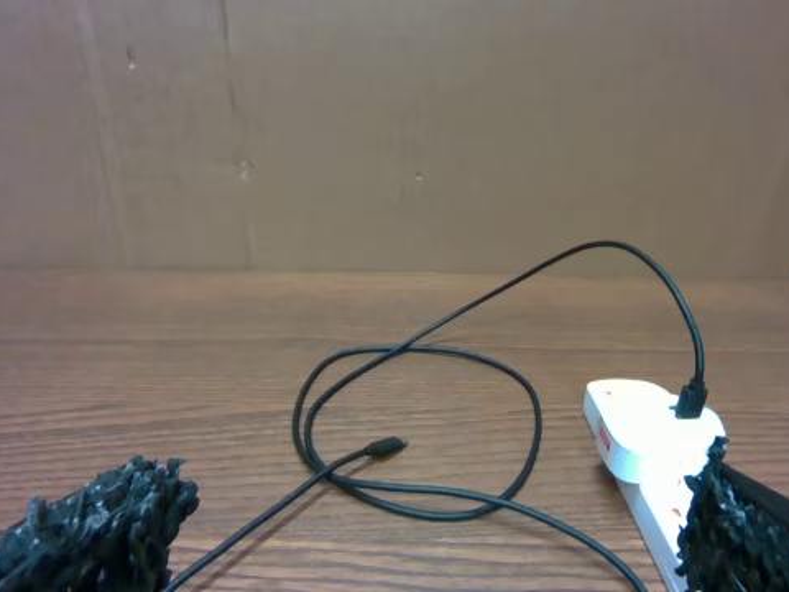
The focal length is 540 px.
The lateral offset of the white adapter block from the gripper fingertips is 4.7 inches to the right.
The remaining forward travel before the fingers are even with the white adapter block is 6.5 inches.
